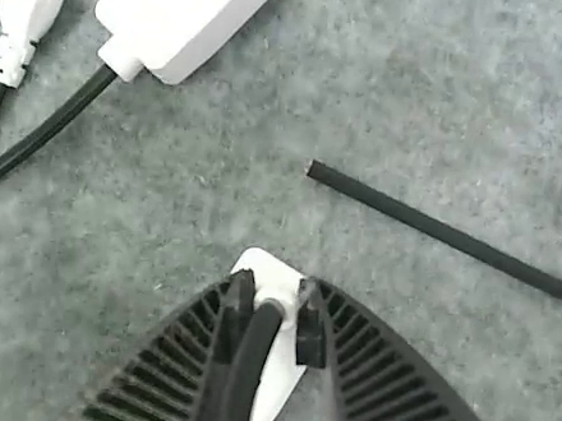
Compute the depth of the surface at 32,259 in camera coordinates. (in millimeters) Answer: 176
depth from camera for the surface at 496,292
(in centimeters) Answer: 17.3
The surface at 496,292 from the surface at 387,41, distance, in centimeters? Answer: 8.9
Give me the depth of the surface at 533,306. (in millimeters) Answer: 170
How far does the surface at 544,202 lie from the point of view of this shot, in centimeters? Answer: 17.7
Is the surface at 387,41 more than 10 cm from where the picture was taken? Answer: yep
